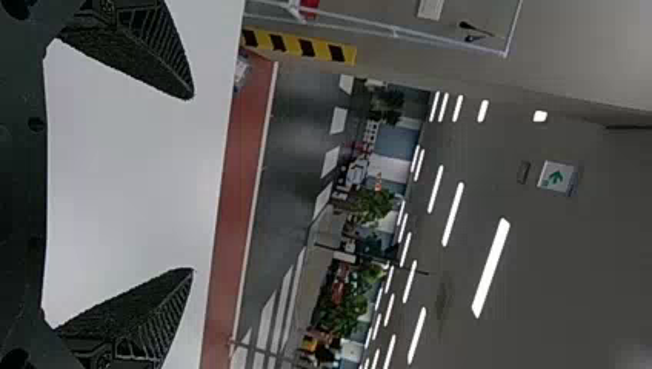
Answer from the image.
<question>Compare the depth of point (439, 39) and point (586, 239). Which is farther?</question>
<answer>point (586, 239)</answer>
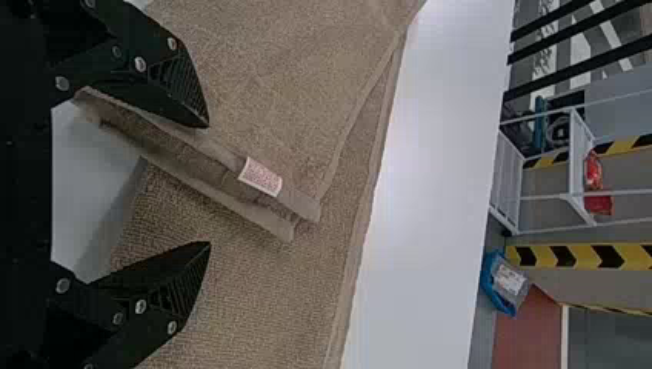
<question>Compare the depth of point (569, 234) and point (29, 259). Which is farther?</question>
<answer>point (569, 234)</answer>
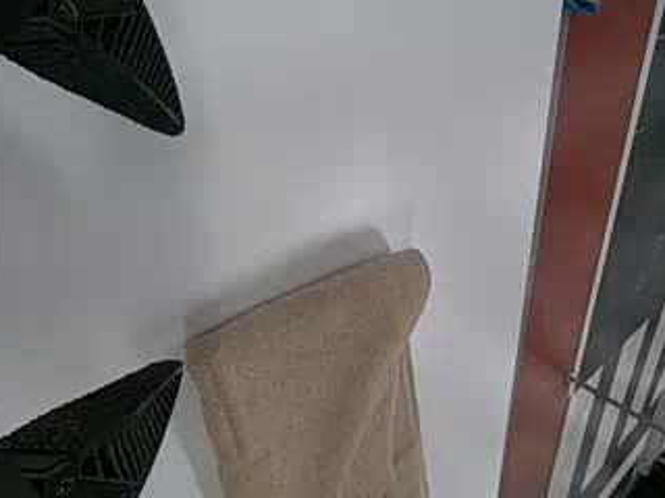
<question>Compare the depth of point (75, 339) and point (614, 308). Which is farther?</question>
<answer>point (614, 308)</answer>
